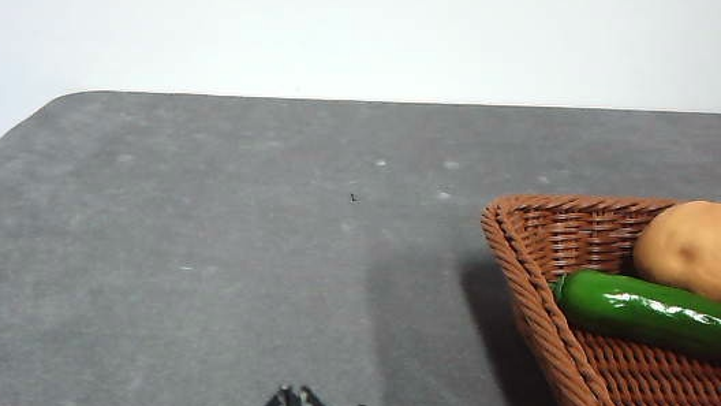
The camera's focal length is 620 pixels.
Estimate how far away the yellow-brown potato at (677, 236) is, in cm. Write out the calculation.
Physical span ≈ 4.6 cm
Edge pixels: (677, 205), (677, 286)
Span in the image = 286 − 205 = 81 px
Distance from the camera = focal length × physical span ÷ span in the image = 620 × 4.6 ÷ 81 = 35.2 cm
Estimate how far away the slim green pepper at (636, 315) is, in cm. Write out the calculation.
Physical span ≈ 3.1 cm
Edge pixels: (632, 337), (645, 281)
Span in the image = √((645 − 632)² + (337 − 281)²) = 57 px
Distance from the camera = focal length × physical span ÷ span in the image = 620 × 3.1 ÷ 57 = 33.7 cm
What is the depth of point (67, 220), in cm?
47.4
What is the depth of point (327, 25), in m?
0.71
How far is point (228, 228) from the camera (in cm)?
46.7
